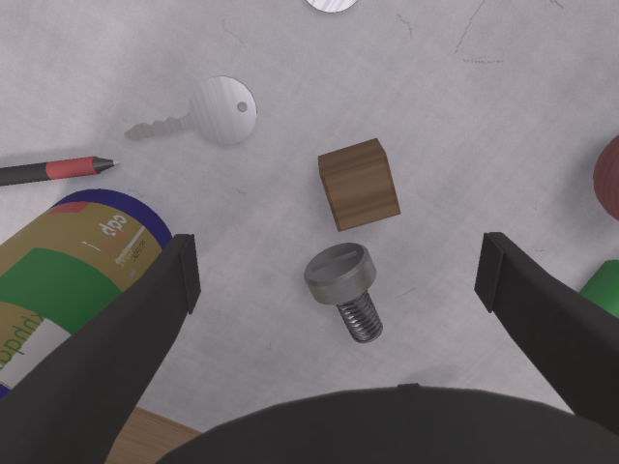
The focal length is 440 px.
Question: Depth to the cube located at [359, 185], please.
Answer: 16.3 centimetres.

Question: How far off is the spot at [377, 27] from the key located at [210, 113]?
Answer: 7.1 centimetres.

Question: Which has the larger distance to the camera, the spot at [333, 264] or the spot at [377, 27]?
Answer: The spot at [333, 264].

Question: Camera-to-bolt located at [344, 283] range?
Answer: 17.7 centimetres.

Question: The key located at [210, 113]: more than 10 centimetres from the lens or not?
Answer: Yep.

